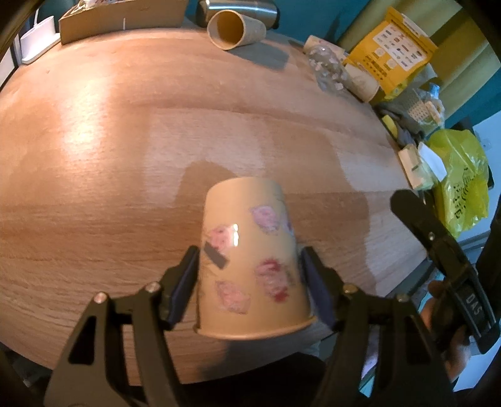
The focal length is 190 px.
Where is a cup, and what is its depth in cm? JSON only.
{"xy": [253, 293], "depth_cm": 7.5}
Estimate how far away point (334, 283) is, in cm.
7.5
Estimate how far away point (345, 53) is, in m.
0.382
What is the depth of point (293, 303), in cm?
7.8
